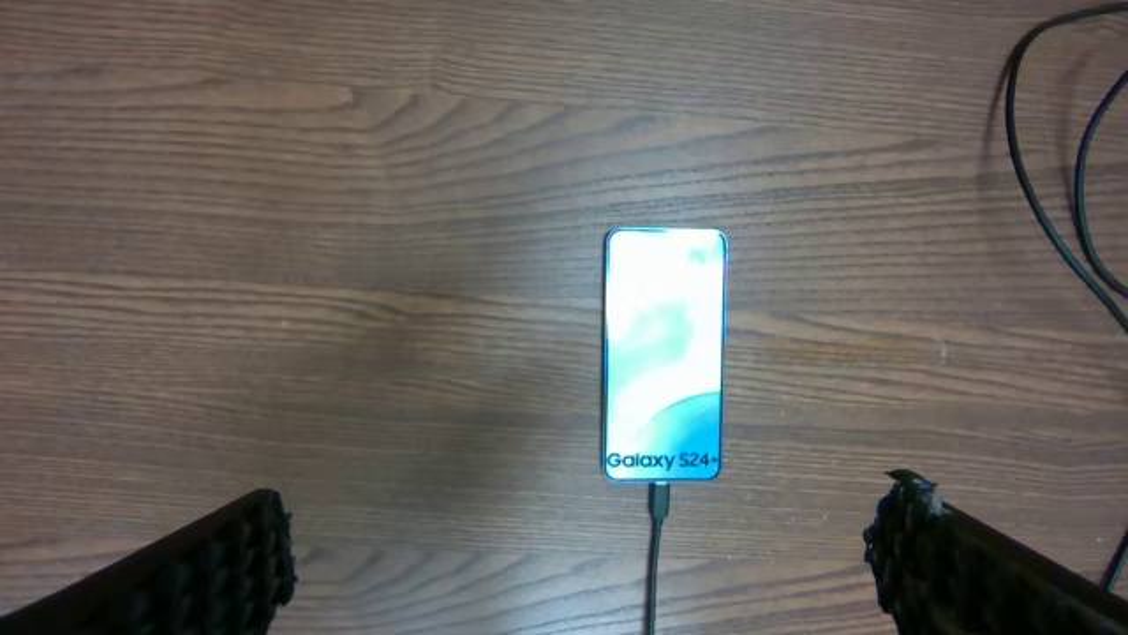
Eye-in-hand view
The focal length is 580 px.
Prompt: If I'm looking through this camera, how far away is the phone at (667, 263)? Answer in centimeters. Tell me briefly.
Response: From the lens, the phone at (667, 263) is about 35.5 cm away.

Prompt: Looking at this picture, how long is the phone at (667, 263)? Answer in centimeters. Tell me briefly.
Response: At full length, the phone at (667, 263) measures close to 15.6 cm.

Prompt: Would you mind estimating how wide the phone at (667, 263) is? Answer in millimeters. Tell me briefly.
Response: The span of the phone at (667, 263) from edge to edge is 73 mm.

